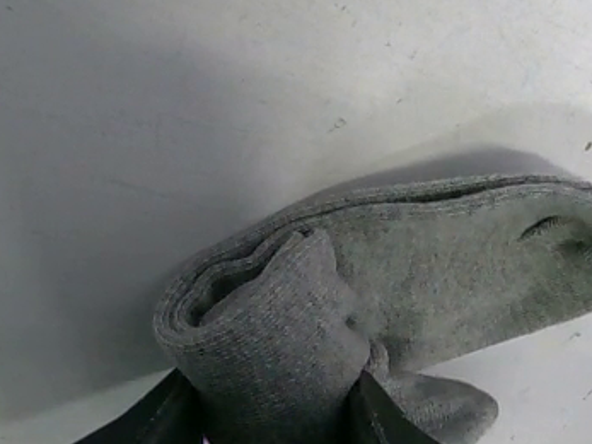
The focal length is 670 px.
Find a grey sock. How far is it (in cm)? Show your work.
Pixel: (391, 280)
Edges: (206, 437), (586, 184)
Size in the image = √((586 − 206)² + (437 − 184)²) = 457 px
Actual size ≈ 11.1 cm
Distance = focal length × actual size / size in the image = 670 × 11.1 / 457 = 16.3 cm
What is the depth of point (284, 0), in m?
0.112
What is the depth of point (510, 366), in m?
0.254
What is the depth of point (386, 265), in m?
0.162
